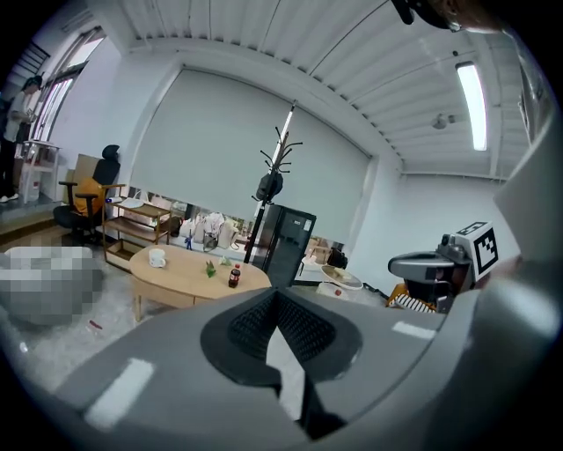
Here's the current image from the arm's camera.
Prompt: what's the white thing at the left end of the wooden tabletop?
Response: A white mug

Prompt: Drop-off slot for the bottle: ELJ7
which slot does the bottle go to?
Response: The bottle goes to slot ELJ7.

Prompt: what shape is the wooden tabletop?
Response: Oval, with rounded ends

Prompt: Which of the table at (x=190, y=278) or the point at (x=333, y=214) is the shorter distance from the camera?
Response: The table at (x=190, y=278)

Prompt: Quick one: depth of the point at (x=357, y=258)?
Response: 7.4 feet

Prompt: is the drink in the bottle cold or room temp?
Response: Can't tell from a photo

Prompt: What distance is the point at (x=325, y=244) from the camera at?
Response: 7.2 feet

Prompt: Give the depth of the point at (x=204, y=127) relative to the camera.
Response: 4.2 feet

